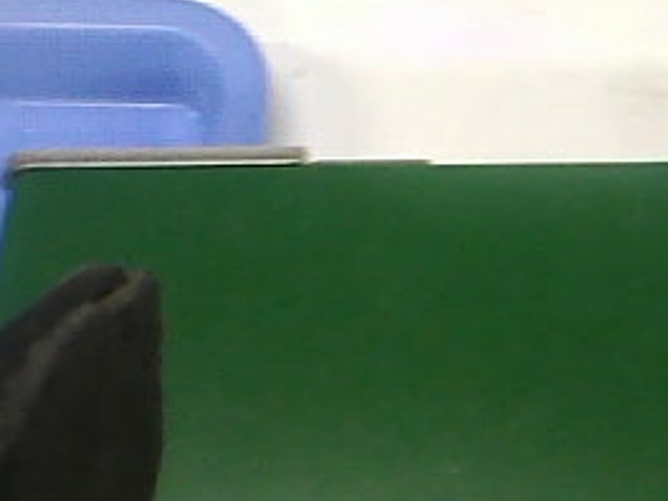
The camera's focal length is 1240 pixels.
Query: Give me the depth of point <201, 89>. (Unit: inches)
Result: about 15.8 inches
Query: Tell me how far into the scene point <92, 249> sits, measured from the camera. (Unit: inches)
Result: about 12.8 inches
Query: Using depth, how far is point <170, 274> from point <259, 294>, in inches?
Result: about 0.9 inches
